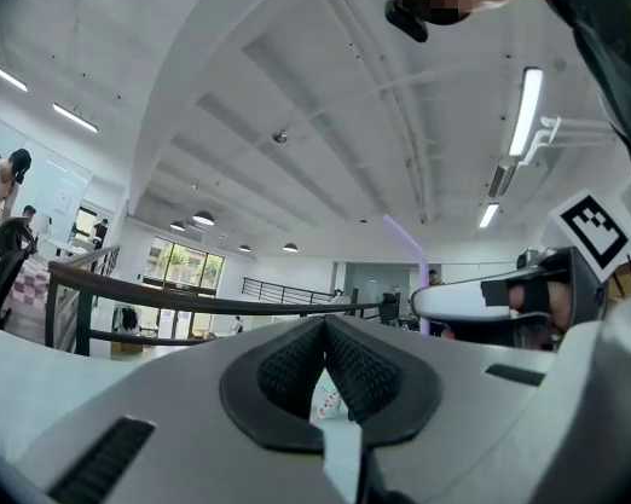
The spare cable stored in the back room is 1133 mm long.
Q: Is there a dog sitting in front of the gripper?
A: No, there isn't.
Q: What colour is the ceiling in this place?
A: The ceiling is white.
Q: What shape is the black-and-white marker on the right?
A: The marker is square, tilted so it looks a bit like a diamond.
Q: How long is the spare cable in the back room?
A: 1133 mm
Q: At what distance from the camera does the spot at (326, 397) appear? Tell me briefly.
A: Close to 0.49 m.
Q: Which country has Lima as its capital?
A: Lima is the capital of Peru.
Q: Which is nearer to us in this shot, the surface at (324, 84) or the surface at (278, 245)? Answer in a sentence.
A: I'd say the surface at (324, 84).
